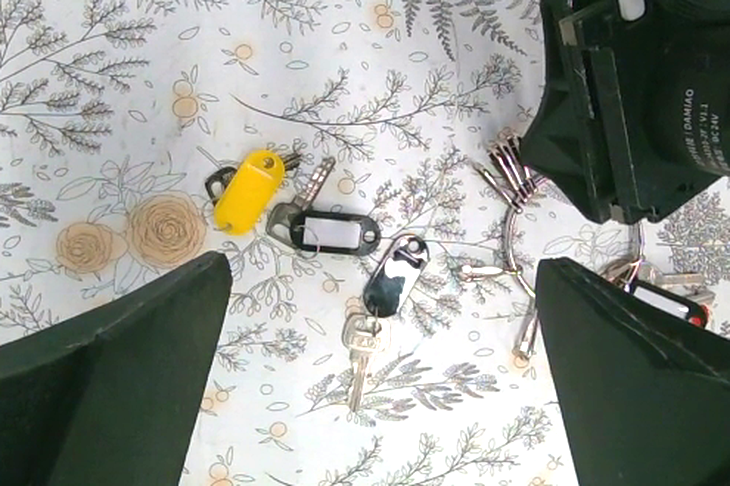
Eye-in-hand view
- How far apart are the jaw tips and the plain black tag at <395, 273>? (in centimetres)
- about 16.6 cm
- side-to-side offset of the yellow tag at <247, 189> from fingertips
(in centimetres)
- left: 7.2 cm
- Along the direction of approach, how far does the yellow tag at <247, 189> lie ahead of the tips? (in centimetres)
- about 11.2 cm
